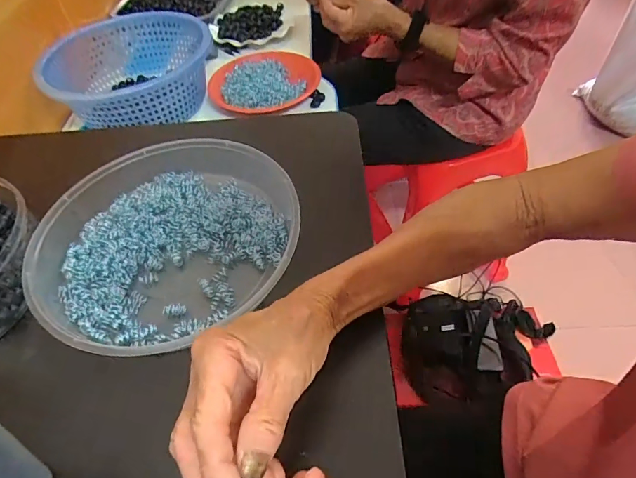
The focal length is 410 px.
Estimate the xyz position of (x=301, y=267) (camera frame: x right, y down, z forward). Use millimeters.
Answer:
(-36, 60, 867)

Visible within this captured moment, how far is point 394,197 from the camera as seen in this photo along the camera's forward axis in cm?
139.0

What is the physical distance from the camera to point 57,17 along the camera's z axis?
2.445ft

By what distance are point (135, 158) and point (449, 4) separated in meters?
0.55

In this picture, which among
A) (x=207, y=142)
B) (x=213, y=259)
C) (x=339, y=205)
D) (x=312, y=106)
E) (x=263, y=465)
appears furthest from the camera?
(x=339, y=205)

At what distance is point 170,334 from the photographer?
31.8 cm

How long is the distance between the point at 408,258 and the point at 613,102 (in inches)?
62.35

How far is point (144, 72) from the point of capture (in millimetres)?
807

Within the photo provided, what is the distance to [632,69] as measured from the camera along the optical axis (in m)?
1.35

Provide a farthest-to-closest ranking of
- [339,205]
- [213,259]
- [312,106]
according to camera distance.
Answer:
[339,205]
[312,106]
[213,259]

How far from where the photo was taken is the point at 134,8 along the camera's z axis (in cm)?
97.0

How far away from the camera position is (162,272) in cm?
36.2

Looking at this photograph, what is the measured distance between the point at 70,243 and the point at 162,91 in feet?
1.06

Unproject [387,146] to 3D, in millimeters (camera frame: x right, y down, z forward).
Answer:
(137, -183, 811)

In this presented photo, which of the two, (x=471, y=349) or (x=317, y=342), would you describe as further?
(x=471, y=349)

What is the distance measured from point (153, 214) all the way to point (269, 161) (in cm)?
12.5

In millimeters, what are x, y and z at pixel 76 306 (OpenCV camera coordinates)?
(-202, 57, 338)

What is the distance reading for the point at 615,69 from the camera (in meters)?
1.40

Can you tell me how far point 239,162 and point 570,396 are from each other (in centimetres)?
42.1

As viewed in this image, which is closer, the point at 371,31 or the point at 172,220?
the point at 172,220

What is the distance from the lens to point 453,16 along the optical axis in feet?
2.21

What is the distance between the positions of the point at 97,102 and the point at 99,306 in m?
0.39

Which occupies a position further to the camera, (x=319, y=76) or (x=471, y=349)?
(x=471, y=349)
